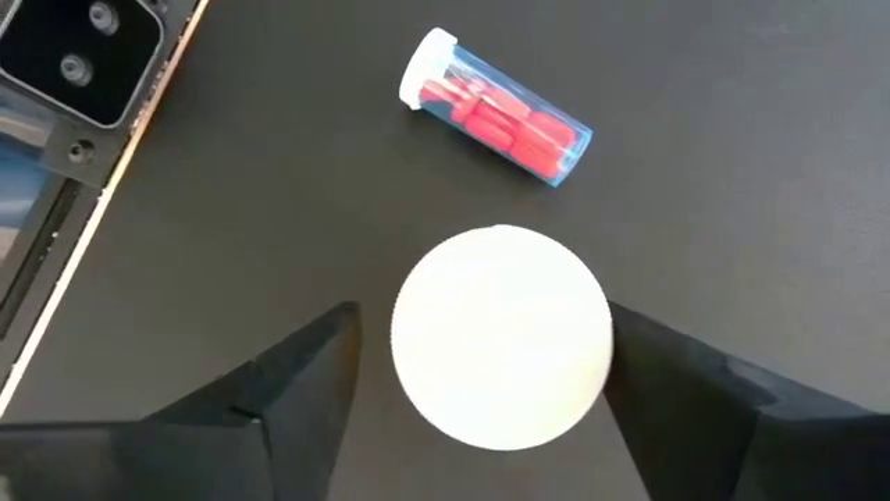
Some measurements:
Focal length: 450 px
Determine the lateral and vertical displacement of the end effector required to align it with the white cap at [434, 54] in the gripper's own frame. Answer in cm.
left 1.4, up 6.3
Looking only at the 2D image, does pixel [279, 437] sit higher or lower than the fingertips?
lower
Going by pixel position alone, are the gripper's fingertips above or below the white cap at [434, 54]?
below
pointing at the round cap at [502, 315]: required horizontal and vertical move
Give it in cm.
right 0.2, up 1.0
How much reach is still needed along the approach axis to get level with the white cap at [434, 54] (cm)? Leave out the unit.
6.6
